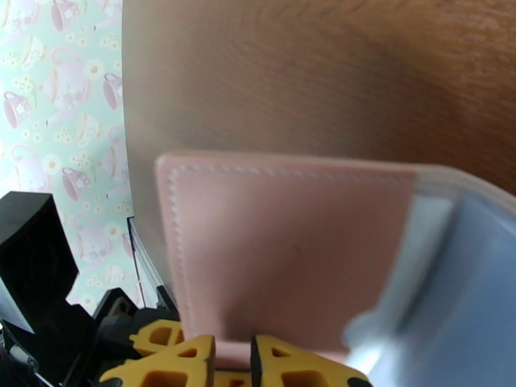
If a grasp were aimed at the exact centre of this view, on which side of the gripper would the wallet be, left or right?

right

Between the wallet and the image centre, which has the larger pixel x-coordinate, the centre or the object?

the object

